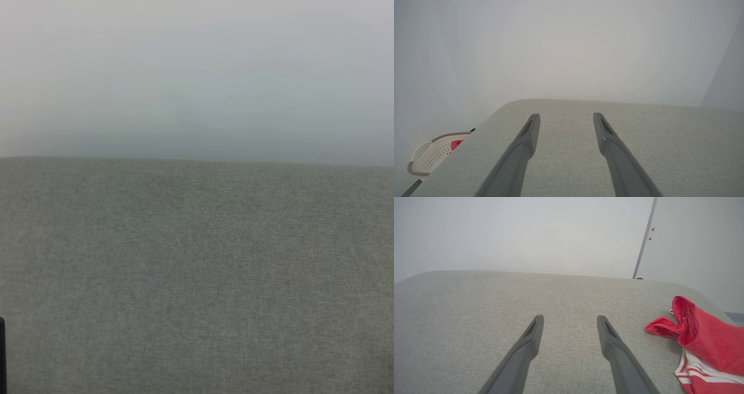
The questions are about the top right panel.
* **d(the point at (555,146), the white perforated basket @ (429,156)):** 59.3 cm
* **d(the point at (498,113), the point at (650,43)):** 67.2 cm
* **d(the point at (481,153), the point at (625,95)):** 65.9 cm
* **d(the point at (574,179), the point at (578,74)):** 50.1 cm
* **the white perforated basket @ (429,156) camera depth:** 50.8 cm
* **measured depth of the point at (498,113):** 44.6 cm
